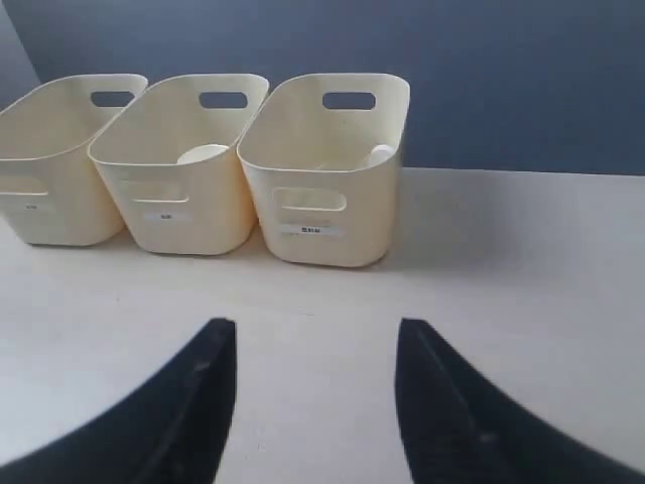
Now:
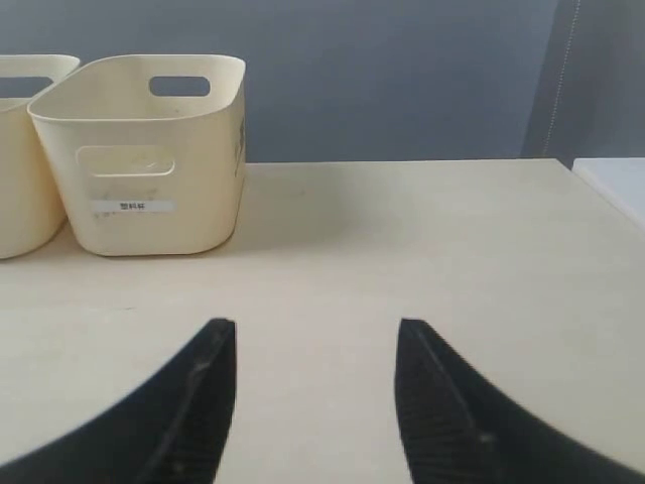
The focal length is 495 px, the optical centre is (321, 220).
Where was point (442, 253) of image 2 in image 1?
[589, 292]
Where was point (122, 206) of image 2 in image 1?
[303, 229]
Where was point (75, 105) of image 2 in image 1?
[267, 131]
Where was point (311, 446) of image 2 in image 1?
hidden
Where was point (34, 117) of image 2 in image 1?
[243, 162]
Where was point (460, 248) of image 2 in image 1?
[609, 288]
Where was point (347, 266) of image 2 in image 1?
[490, 296]
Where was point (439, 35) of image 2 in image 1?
[625, 21]
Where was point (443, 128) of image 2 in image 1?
[618, 117]
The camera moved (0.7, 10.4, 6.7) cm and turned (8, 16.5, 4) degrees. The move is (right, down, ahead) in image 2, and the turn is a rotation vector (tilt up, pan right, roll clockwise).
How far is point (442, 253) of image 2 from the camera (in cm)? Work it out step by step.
In image 1: (589, 292)
Lens distortion: small
Corrected for the turn = (589, 292) rotated by (-8, -16.5, -4) degrees = (436, 340)
Parallax in y = 340 − 253 = 87 px
Pixels from centre = 340 − 220 = 120 px
Depth = (focal length × move down − pixels from centre × move ahead) ÷ parallax = (495 × 10.4 − 120 × 6.7) ÷ 87 = (5148 − 804) ÷ 87 = 4344 ÷ 87 = 49.9 cm
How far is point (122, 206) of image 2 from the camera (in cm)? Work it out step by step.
In image 1: (303, 229)
Lens distortion: small
Corrected for the turn = (303, 229) rotated by (-8, -16.5, -4) degrees = (157, 308)
Parallax in y = 308 − 206 = 102 px
Pixels from centre = 308 − 220 = 88 px
Depth = (focal length × move down − pixels from centre × move ahead) ÷ parallax = (495 × 10.4 − 88 × 6.7) ÷ 102 = (5148 − 589.6) ÷ 102 = 4558.4 ÷ 102 = 44.7 cm
